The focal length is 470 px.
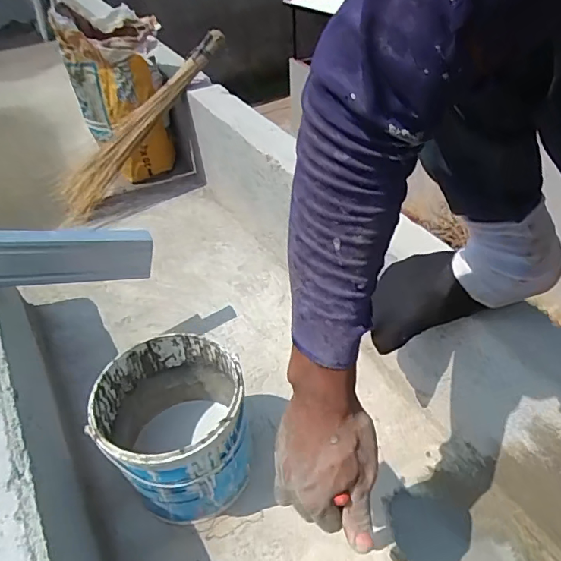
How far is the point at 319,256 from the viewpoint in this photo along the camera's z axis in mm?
334

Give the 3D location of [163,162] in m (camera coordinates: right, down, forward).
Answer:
(-0.304, -0.306, 1.245)

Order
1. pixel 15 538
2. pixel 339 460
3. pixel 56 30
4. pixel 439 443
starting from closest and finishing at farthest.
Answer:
pixel 339 460, pixel 15 538, pixel 439 443, pixel 56 30

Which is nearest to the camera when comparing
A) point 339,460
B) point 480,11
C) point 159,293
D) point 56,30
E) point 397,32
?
point 480,11

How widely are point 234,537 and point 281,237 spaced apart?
0.54 metres

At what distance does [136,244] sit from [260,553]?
0.47 m

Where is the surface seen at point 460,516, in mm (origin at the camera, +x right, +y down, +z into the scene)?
(239, 313, 620)

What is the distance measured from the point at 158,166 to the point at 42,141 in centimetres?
41.3

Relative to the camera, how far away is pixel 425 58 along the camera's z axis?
0.773 feet

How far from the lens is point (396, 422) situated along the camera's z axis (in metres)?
0.73

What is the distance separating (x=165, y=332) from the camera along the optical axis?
2.876 ft

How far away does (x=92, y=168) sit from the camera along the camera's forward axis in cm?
108.8

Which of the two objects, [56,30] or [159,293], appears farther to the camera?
[56,30]

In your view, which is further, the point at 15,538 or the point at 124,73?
the point at 124,73

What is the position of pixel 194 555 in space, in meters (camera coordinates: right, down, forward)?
(-0.108, 0.348, 0.602)

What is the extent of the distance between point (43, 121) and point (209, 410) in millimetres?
1178

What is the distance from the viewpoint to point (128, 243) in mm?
736

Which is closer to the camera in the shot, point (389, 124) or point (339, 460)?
point (389, 124)

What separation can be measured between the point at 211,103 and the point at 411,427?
77.0 cm

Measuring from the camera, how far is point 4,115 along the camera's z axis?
1.53 m

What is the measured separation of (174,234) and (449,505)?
764mm

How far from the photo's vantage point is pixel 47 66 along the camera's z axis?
1.79 metres

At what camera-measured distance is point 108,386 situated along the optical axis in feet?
1.99
